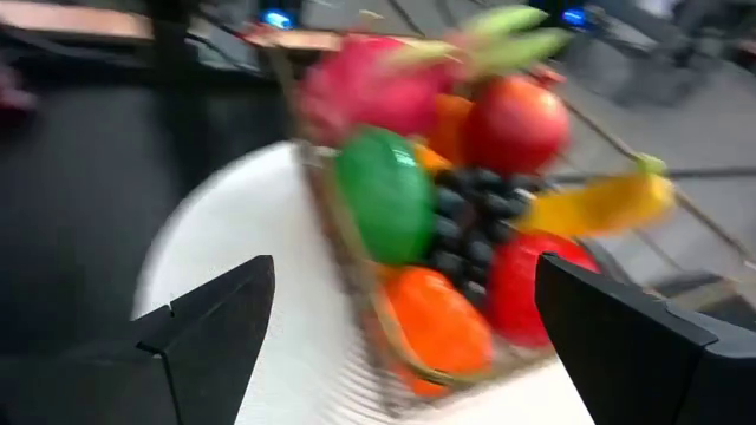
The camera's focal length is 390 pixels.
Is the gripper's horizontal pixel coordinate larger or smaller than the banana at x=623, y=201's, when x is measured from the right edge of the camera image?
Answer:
Larger
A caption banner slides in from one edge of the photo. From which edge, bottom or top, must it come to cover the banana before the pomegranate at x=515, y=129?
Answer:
Bottom
